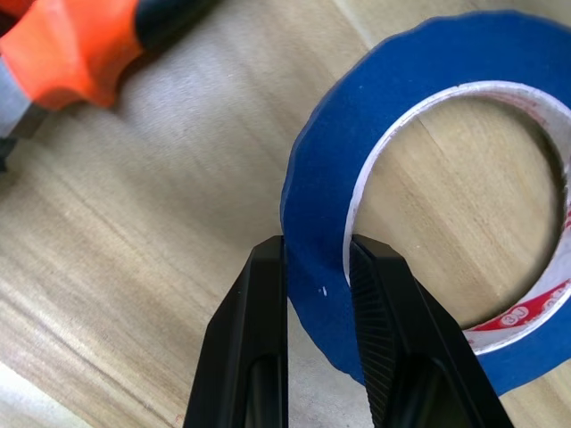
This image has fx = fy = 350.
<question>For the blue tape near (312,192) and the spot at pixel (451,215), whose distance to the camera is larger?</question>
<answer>The spot at pixel (451,215), by depth.</answer>
